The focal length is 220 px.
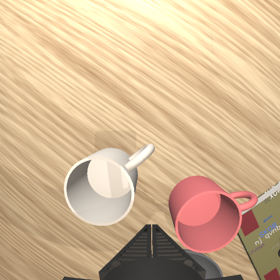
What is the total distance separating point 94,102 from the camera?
12.34 inches

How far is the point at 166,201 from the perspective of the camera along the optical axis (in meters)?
0.32

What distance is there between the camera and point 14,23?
309mm

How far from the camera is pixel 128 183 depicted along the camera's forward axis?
315 mm

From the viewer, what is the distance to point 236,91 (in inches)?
12.05

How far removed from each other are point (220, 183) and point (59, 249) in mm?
281

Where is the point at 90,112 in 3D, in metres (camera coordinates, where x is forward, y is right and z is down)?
(0.314, -0.070, -0.038)

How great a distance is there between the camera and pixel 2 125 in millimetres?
320

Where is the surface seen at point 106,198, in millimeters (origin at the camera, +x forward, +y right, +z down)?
(315, -49, 83)

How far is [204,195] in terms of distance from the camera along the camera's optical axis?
31.3 centimetres

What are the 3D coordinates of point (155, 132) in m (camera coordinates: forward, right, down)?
(0.313, 0.022, -0.011)

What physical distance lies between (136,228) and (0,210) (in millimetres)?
239

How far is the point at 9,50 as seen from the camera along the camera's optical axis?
1.024 feet

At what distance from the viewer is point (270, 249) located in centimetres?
29.9
